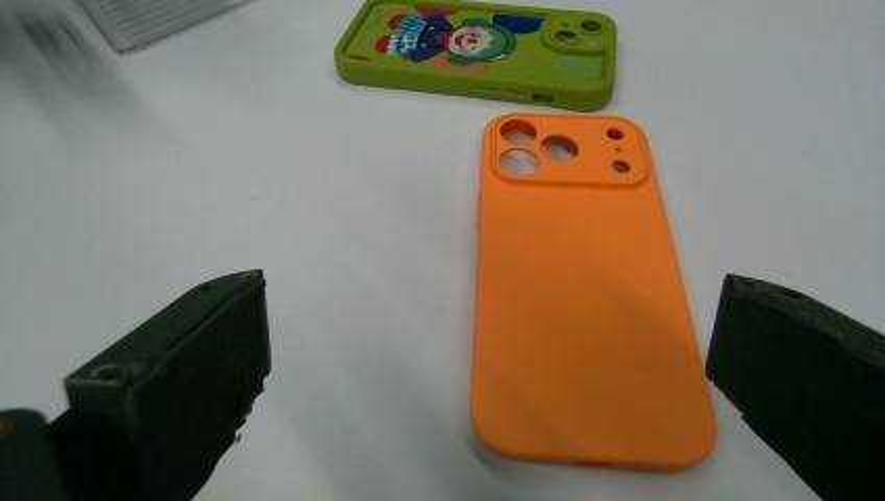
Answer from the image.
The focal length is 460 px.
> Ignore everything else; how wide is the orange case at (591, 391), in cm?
Approx. 7.3 cm.
